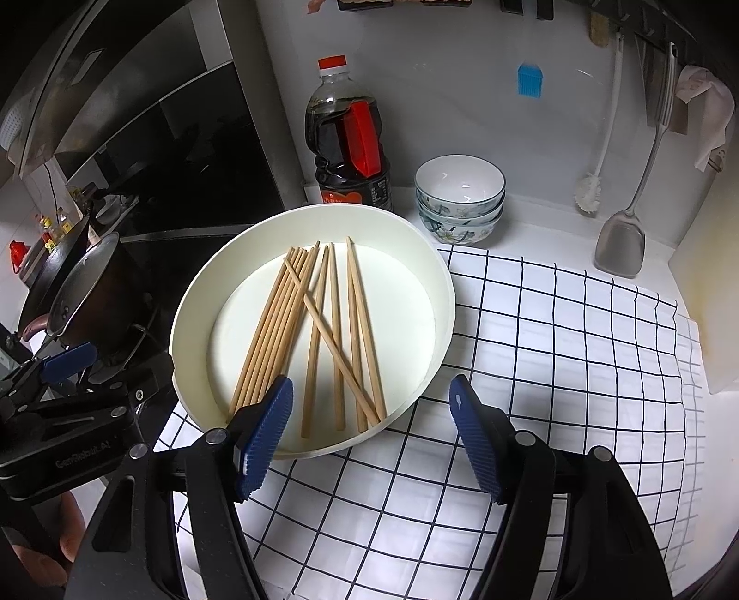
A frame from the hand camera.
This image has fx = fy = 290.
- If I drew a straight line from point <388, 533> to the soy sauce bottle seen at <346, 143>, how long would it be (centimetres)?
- 41.3 cm.
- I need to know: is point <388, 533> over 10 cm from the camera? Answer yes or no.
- Yes.
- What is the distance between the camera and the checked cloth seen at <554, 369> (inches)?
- 10.2 in.
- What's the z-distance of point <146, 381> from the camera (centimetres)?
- 10.6 cm.
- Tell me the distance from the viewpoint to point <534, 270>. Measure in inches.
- 12.4 in.
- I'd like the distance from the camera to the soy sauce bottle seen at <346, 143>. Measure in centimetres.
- 29.8 cm.
